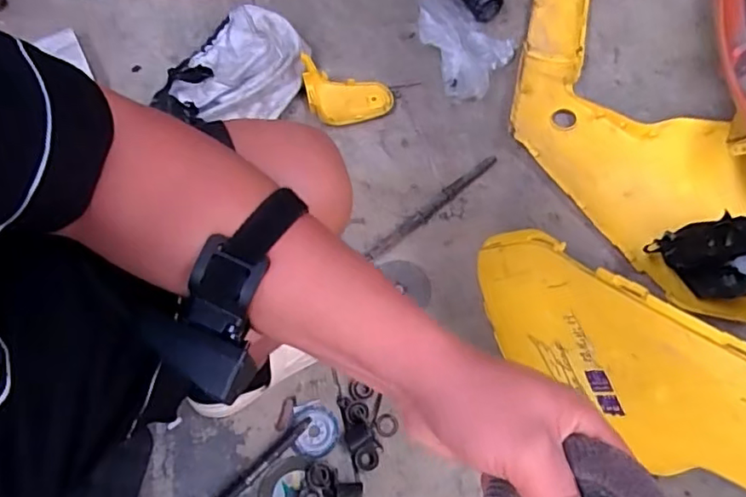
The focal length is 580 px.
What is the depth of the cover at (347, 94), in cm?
100.1
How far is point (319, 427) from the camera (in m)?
0.808
